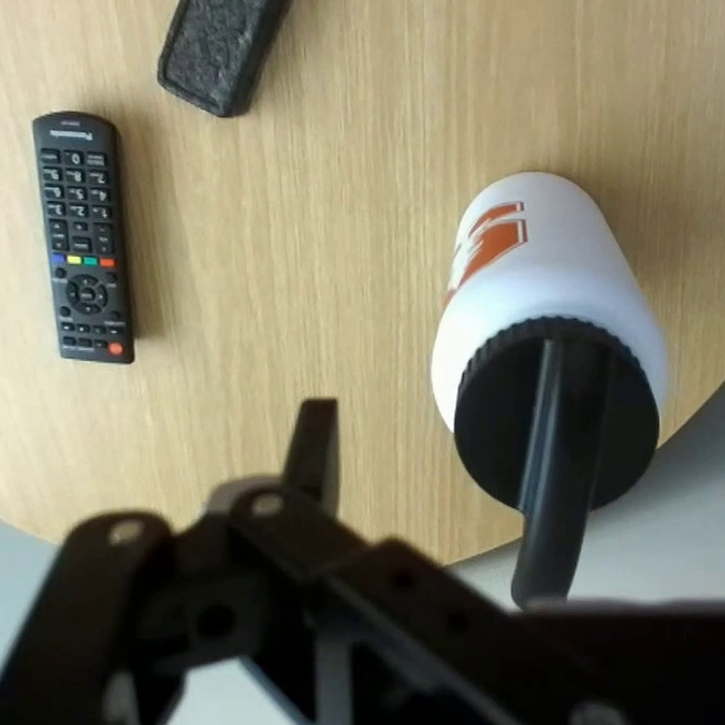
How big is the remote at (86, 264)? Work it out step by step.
Physical size ≈ 15.4 cm
Edge pixels: (73, 112), (95, 360)
Apparent size = sqrt((95 - 73)^2 + (360 - 112)^2) = 249 px
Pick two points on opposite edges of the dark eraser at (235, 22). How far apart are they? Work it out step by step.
Physical size ≈ 5.1 cm
Edge pixels: (181, 1), (273, 37)
Apparent size = sqrt((273 - 181)^2 + (37 - 1)^2) = 99 px
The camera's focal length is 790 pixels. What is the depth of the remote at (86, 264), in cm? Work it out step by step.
Distance = focal length * physical size / apparent size = 790 * 15.4 / 249 = 48.9 cm
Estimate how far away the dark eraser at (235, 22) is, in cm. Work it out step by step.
Distance = focal length * physical size / apparent size = 790 * 5.1 / 99 = 40.7 cm
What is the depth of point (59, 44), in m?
0.468
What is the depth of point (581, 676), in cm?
7.4
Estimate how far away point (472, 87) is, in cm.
44.6
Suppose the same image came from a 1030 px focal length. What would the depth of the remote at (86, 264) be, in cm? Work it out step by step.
Distance = focal length * physical size / apparent size = 1030 * 15.4 / 249 = 63.7 cm
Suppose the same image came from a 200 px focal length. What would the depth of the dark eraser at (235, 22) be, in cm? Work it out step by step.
Distance = focal length * physical size / apparent size = 200 * 5.1 / 99 = 10.3 cm
